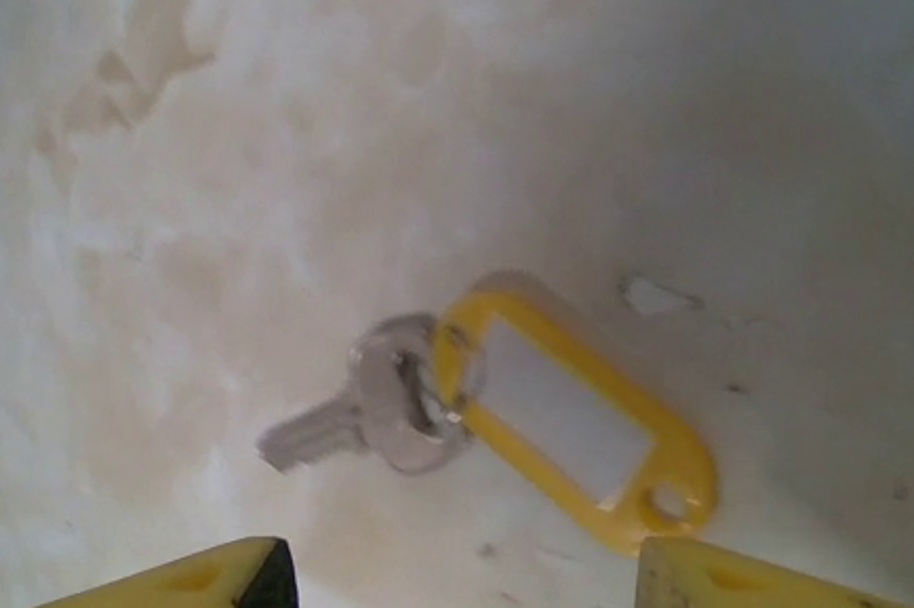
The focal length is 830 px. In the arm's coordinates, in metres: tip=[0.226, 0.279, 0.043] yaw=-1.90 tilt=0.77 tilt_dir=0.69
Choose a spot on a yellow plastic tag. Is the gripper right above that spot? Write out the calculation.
Yellow plastic tag: pixel (569, 417)
Going straight down, the gripper lands at: (600, 502)
Offset right in the image ≈ -0.005 m
Offset up in the image ≈ 0.011 m
Image right, in the arm's axes = (cos(yaw), sin(yaw)) = (cos(-1.90), sin(-1.90)) = (-0.323, -0.946)
Image up, in the arm's axes = (-sin(yaw), cos(yaw)) = (0.946, -0.323)
Move = offset right × image right + offset up × image up = -0.005 × (-0.323, -0.946) + 0.011 × (0.946, -0.323) = (0.012, 0.001) m
Goal = tip + move = (0.226, 0.279) + (0.012, 0.001) = (0.238, 0.280) m
Length of the move = √(0.012² + 0.001²) = 0.012 m
Lined up (within 0.02 m)? 0.012 < 0.02, so yes
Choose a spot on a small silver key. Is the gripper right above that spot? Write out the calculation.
Small silver key: pixel (354, 413)
Going straight down, the gripper lands at: (600, 502)
Offset right in the image ≈ -0.050 m
Offset up in the image ≈ 0.004 m
Image right, in the arm's axes = (cos(yaw), sin(yaw)) = (cos(-1.90), sin(-1.90)) = (-0.323, -0.946)
Image up, in the arm's axes = (-sin(yaw), cos(yaw)) = (0.946, -0.323)
Move = offset right × image right + offset up × image up = -0.050 × (-0.323, -0.946) + 0.004 × (0.946, -0.323) = (0.020, 0.046) m
Goal = tip + move = (0.226, 0.279) + (0.020, 0.046) = (0.246, 0.325) m
Length of the move = √(0.020² + 0.046²) = 0.050 m
Lined up (within 0.02 m)? 0.050 ≥ 0.02, so no
